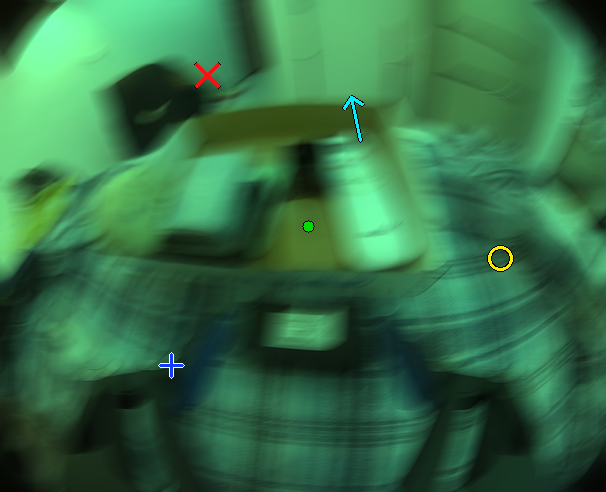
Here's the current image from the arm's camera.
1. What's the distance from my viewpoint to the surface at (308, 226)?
The surface at (308, 226) lies at roughly 14.8 cm from the camera.
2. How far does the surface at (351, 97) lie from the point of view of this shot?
The estimated depth of the surface at (351, 97) from the camera is 124.1 cm.
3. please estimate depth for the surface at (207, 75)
From where the picture was taken, the surface at (207, 75) is about 221.0 cm away.
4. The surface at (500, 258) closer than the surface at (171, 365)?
No.
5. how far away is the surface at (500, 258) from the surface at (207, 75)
The distance from the surface at (207, 75) to the surface at (500, 258) is 342.3 cm.
